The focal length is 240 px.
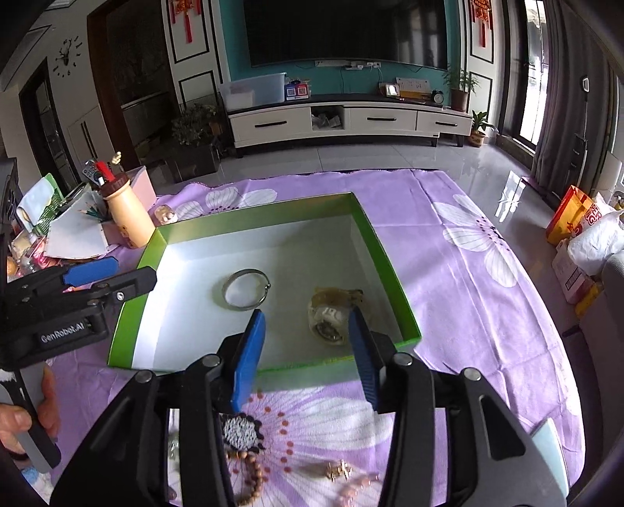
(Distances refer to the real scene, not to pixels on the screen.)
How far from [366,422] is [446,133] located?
2202mm

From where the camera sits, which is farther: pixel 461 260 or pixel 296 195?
pixel 296 195

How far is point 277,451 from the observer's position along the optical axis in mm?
158

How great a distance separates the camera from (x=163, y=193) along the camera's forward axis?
1534mm

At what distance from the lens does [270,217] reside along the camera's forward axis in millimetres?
306

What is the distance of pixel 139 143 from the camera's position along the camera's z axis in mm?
2299

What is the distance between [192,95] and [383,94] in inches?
63.45

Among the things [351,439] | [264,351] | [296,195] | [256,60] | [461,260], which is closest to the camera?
[351,439]

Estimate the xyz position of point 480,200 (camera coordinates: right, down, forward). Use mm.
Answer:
(1052, -327, 1164)

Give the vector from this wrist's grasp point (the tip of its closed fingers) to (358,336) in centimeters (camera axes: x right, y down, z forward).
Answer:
(2.1, -0.1, -3.0)

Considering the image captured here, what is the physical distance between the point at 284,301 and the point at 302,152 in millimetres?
1638

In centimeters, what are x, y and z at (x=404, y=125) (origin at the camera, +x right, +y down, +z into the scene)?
(75.8, -101.4, 159.5)

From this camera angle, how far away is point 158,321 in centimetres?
25.5

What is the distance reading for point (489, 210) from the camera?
109.6cm

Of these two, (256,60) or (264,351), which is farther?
(256,60)

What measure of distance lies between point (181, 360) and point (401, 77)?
2.29m

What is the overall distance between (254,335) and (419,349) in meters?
0.19

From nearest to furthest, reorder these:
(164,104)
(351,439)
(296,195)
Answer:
(351,439) → (296,195) → (164,104)

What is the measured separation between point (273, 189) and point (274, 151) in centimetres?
149.0

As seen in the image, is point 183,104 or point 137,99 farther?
point 137,99

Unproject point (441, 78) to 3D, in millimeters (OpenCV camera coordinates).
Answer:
(1197, -1578, 1465)

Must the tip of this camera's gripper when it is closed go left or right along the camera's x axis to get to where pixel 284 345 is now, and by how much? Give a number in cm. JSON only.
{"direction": "left", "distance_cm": 2.6}

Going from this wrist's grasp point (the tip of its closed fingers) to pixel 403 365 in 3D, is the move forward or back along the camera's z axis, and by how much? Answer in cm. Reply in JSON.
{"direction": "back", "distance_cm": 5.7}

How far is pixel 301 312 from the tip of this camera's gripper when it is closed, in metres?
0.14

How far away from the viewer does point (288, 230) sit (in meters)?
0.32

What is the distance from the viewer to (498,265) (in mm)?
277

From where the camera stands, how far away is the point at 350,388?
0.652ft
